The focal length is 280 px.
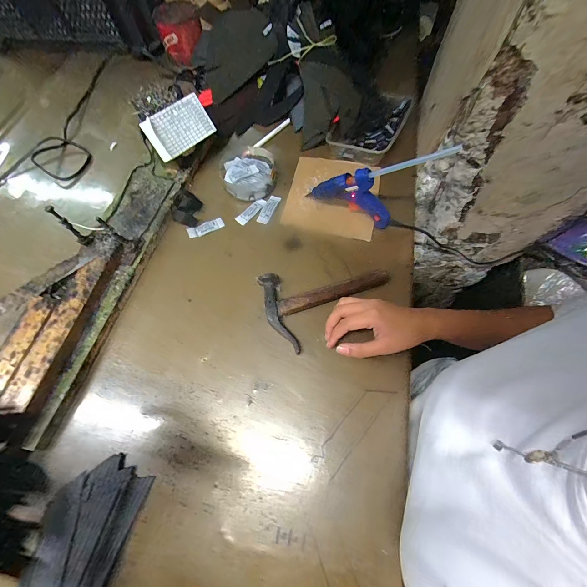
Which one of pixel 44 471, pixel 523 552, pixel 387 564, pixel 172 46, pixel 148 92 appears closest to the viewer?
pixel 523 552

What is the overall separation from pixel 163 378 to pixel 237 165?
38.0 cm

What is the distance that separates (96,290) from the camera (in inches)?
15.62

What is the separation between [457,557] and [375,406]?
0.580 feet

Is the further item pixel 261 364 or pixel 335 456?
pixel 261 364

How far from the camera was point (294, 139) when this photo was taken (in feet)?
1.831

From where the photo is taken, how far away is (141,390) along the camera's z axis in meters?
0.370

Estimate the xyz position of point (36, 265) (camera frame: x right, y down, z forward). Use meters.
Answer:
(-0.432, -0.047, 0.465)

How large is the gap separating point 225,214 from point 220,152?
0.162 meters

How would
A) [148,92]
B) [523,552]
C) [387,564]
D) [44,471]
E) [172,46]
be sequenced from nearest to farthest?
[523,552], [387,564], [44,471], [148,92], [172,46]

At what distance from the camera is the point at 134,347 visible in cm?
39.7

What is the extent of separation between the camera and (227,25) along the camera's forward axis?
1.905 ft

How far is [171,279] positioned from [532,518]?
0.461 m

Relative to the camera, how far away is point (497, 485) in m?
0.187

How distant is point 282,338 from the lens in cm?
39.5

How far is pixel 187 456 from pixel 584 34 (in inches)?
22.66

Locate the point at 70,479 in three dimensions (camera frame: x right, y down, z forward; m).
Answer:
(-0.262, 0.218, 0.325)

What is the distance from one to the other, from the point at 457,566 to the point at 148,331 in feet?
1.341

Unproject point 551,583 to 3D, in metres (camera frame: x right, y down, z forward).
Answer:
(0.127, 0.143, 0.136)

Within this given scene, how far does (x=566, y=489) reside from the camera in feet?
0.502

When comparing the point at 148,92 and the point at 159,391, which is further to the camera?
the point at 148,92

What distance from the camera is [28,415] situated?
1.098 feet
